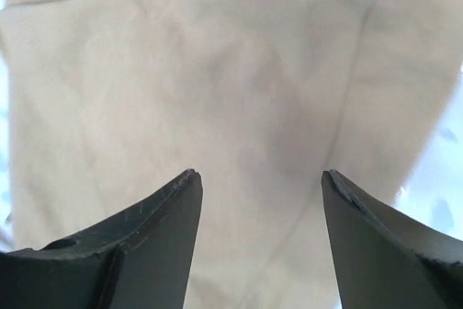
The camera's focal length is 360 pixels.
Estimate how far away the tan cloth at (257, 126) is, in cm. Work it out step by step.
Real size ~ 24.0 cm
Edge pixels: (11, 126), (432, 126)
Size in the image = 432 - 11 = 421 px
Distance from the camera = focal length * real size / size in the image = 360 * 24.0 / 421 = 20.5 cm
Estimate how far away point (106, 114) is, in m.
0.206
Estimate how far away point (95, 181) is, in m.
0.224
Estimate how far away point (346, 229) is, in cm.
10.6
